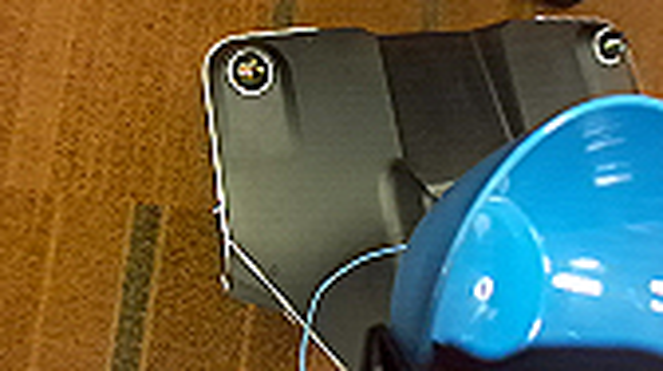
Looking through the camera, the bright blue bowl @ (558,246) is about 18.0 centimetres away.
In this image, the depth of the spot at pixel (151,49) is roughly 67.5 centimetres.
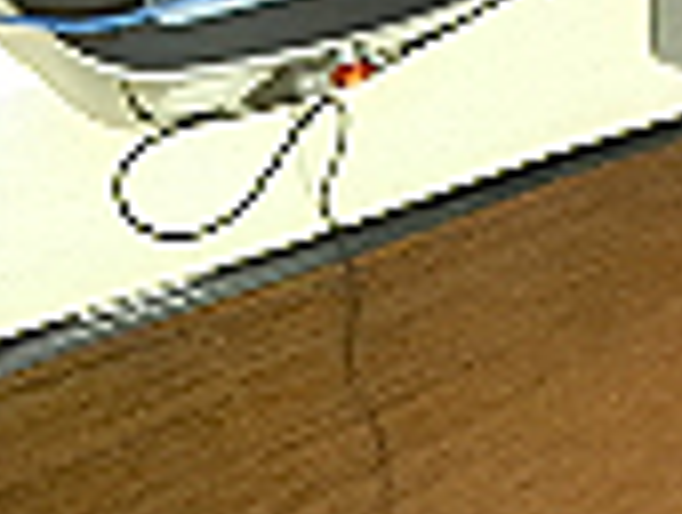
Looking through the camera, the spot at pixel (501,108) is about 91.3 centimetres away.
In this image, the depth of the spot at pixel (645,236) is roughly 111.9 centimetres.
